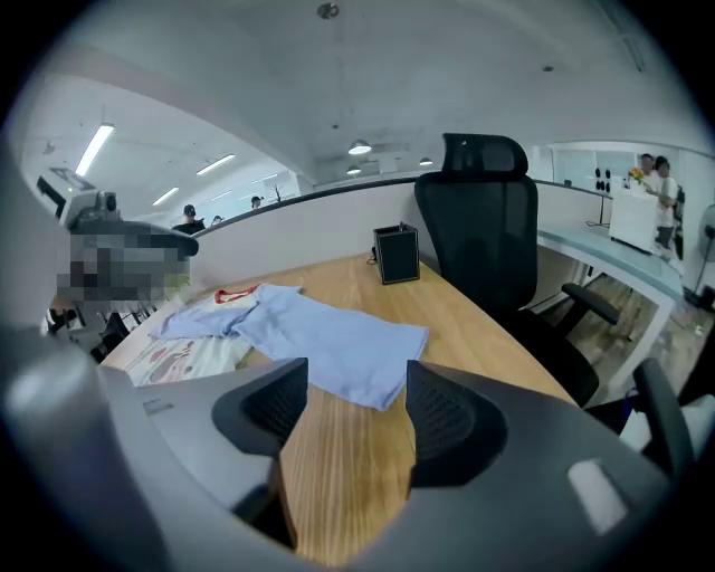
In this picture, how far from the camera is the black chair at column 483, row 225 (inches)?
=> Looks like 19.3 inches.
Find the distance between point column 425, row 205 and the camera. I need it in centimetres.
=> Maybe 51.1 centimetres.
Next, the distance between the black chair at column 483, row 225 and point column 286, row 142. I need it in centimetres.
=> 396.9 centimetres or so.
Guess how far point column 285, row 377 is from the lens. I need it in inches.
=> Its depth is about 2.6 inches.
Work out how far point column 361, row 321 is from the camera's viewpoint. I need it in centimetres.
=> The depth is 28.5 centimetres.
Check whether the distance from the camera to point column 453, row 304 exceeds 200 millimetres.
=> Yes.
